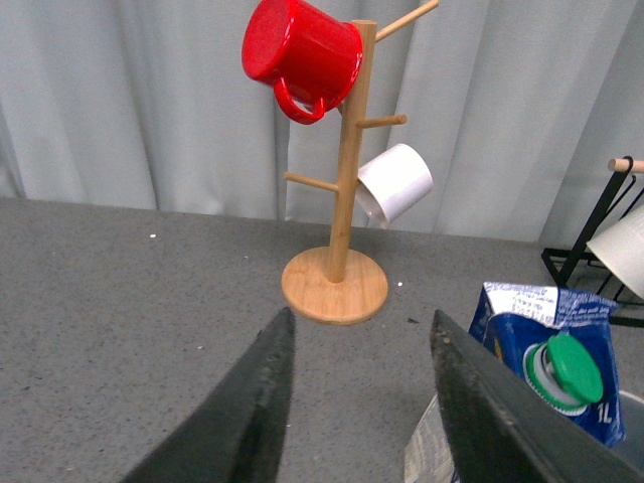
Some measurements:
the milk at column 564, row 353 to the small white mug at column 396, row 183 straight line (cm): 25.7
the small white mug at column 396, row 183 est. width (cm): 6.1
the small white mug at column 396, row 183 long side (cm): 8.8
depth to the red mug at column 303, row 50 (cm): 28.3
distance the red mug at column 303, row 50 to the wooden mug tree at column 342, row 201 (cm): 16.2
the small white mug at column 396, row 183 observed depth (cm): 40.1
